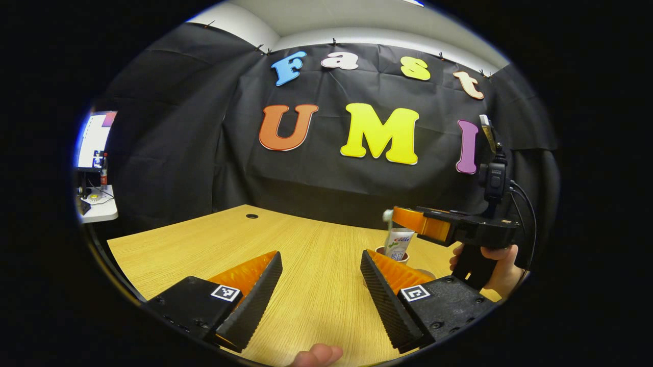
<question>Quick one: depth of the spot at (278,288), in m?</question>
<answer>The spot at (278,288) sits about 0.253 m away.</answer>
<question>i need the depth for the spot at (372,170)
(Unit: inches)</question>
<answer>Depth: 26.9 in.</answer>
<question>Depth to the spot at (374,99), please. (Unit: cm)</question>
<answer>I'd say 65.9 cm.</answer>
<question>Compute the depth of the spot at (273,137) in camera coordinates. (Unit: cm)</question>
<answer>Depth: 73.8 cm.</answer>
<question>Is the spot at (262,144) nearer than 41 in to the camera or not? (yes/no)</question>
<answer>yes</answer>
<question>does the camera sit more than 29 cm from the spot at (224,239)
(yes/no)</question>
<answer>yes</answer>
